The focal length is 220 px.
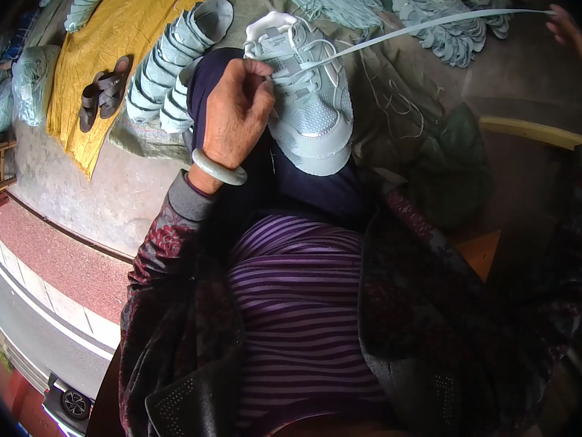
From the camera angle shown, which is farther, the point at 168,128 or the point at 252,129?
the point at 168,128

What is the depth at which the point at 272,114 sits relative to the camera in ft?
0.927

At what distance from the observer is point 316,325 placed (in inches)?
7.52

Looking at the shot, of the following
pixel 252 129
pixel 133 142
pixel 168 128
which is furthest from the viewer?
pixel 133 142

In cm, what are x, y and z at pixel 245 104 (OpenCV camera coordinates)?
(-4.8, -12.0, 21.2)

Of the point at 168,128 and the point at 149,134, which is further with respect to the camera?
the point at 149,134

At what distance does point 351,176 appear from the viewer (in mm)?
333

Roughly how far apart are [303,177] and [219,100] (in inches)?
6.87

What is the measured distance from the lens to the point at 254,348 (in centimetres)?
17.2

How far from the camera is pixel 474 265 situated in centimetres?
53.5

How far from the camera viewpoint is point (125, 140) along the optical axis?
0.592 m

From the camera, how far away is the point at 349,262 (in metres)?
0.260

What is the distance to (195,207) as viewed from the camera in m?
0.238

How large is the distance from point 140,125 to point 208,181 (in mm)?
626

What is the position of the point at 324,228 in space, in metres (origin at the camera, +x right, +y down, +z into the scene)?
(0.050, 0.014, 0.327)

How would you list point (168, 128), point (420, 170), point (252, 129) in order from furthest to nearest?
point (420, 170), point (168, 128), point (252, 129)

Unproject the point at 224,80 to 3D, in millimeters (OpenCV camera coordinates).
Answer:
(-69, -144, 195)

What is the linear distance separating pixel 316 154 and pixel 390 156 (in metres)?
0.601

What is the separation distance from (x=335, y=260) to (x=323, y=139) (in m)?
0.148

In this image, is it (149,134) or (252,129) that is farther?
(149,134)

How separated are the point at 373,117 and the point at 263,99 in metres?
0.634

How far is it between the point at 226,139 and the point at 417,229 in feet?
0.923

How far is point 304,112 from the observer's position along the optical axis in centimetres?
25.2
